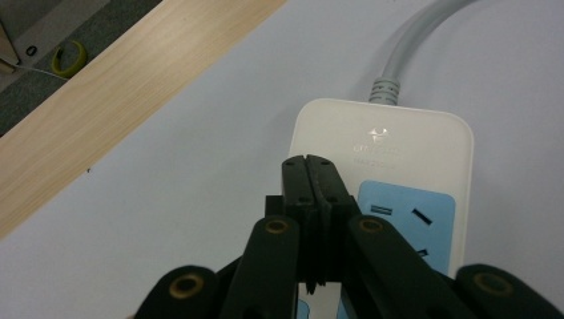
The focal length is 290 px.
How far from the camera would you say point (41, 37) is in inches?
49.25

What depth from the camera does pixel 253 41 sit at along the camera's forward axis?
18.2 centimetres

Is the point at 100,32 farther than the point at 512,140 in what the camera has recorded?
Yes

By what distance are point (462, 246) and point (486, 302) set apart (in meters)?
0.06

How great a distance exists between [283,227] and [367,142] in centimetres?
6.4

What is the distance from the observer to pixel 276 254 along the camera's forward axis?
62mm

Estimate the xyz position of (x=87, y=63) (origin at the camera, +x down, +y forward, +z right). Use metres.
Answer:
(-0.389, 1.149, -0.783)

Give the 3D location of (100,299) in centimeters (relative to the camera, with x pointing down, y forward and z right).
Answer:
(7.8, 16.0, -10.1)

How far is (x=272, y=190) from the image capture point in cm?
15.4

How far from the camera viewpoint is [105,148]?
0.21 m

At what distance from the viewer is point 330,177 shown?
0.289 ft

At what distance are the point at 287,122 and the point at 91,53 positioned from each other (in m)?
1.33

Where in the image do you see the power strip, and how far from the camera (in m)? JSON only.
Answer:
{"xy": [391, 140], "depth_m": 0.118}

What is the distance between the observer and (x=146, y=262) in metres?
0.16

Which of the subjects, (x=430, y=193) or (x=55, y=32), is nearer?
(x=430, y=193)

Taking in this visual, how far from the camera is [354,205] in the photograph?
0.258 feet

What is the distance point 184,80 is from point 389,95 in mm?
150
